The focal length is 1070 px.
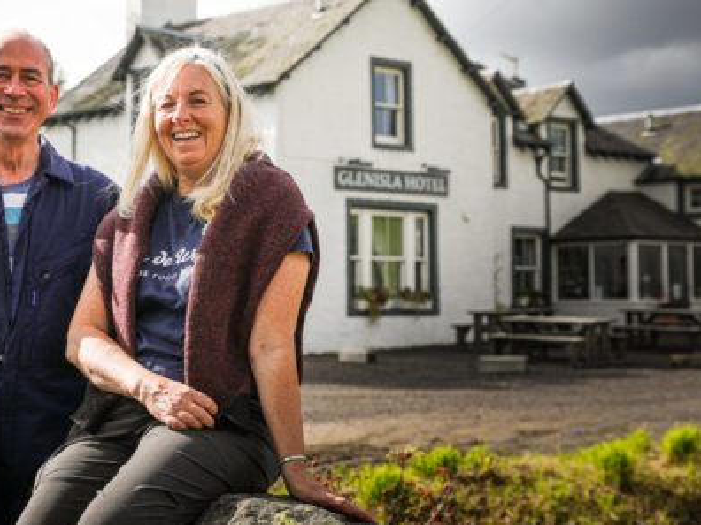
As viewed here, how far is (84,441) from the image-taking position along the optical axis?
2.83 m

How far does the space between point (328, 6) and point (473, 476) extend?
17.0m

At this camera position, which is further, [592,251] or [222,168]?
[592,251]

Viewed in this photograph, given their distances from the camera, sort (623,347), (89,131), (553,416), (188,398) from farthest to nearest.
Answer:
(89,131)
(623,347)
(553,416)
(188,398)

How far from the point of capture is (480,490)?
19.8 feet

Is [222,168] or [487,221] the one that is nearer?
[222,168]

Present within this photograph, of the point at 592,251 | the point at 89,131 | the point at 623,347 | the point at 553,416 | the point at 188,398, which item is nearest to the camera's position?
the point at 188,398

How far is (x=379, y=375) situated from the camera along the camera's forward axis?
15928mm

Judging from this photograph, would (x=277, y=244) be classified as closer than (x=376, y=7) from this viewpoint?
Yes

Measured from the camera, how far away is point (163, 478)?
254cm

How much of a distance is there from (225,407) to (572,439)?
7.12m

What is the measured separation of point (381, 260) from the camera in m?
21.5

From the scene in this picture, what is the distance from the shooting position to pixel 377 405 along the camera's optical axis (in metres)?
12.0

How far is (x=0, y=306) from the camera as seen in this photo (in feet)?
10.6

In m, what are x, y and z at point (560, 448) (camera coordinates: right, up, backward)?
(1.70, -1.51, -8.77)

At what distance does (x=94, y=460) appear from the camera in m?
2.73

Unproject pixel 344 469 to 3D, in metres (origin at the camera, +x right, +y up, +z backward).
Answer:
(-0.04, -1.31, -6.81)

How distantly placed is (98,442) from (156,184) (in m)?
0.73

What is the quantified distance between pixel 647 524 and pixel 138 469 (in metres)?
4.59

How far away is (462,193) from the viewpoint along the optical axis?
2299cm

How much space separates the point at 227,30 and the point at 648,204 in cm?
1317

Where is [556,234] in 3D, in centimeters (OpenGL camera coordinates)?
(526, 73, -2751)

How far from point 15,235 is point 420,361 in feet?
50.5
